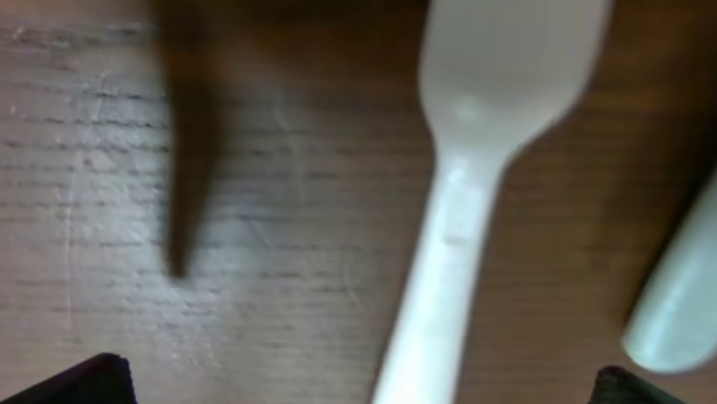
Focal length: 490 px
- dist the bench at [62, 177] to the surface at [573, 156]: 10.0cm
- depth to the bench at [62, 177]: 9.5cm
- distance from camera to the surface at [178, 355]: 12.2cm
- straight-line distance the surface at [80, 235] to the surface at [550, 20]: 10.0cm
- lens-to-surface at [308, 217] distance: 10.1cm
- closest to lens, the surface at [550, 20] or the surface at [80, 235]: the surface at [550, 20]
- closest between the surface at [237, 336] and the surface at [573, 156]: the surface at [573, 156]
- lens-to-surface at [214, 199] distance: 9.8cm
